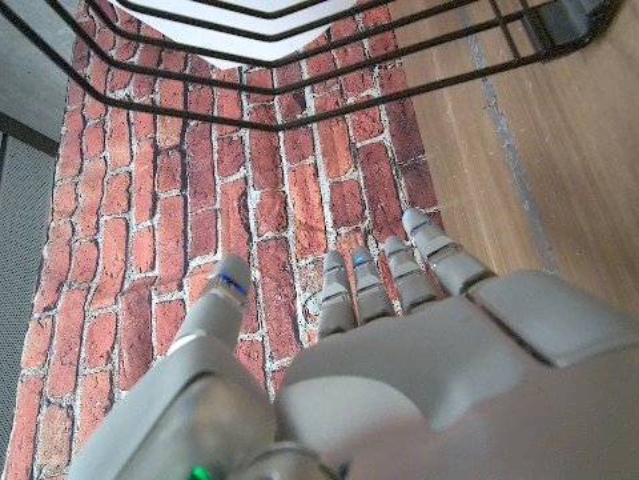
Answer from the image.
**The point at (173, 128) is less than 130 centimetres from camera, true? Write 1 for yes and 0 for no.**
1

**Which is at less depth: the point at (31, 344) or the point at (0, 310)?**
The point at (31, 344)

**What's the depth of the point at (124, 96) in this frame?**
About 73.7 centimetres

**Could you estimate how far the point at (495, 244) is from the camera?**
About 27.2 centimetres

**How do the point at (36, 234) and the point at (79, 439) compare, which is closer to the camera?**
The point at (79, 439)

